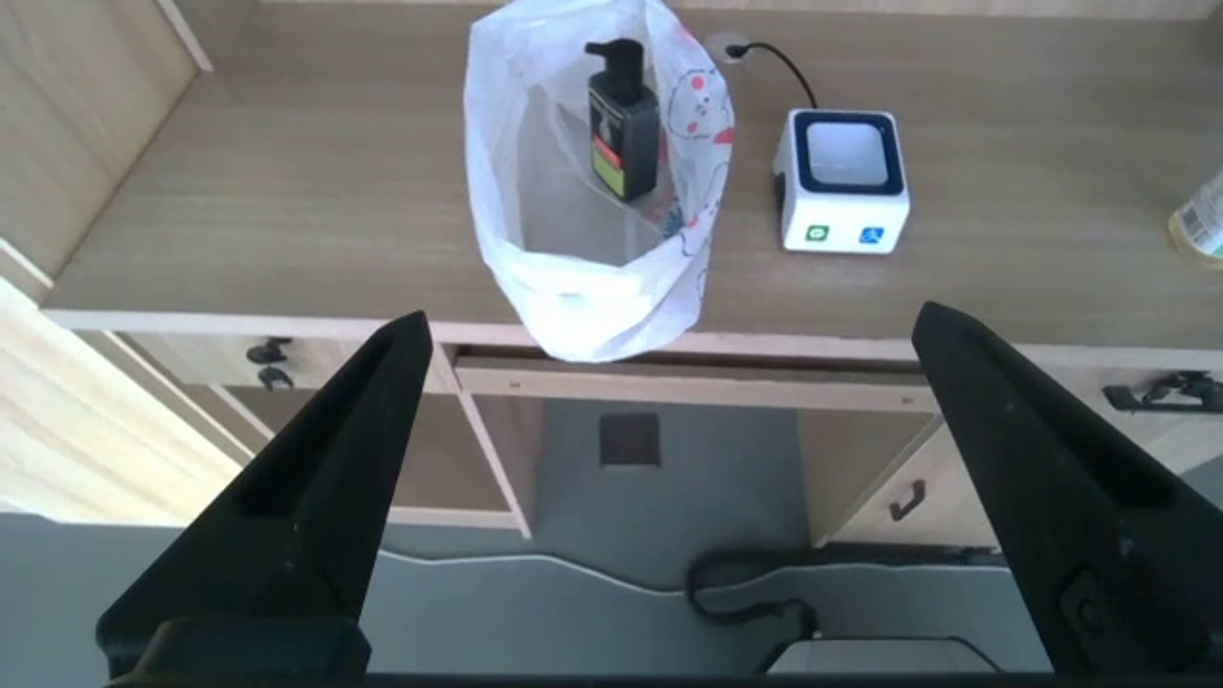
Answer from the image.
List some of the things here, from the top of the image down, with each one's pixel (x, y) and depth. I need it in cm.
- black pump bottle: [623, 111], 51.0 cm
- white plastic bag: [591, 276], 41.6 cm

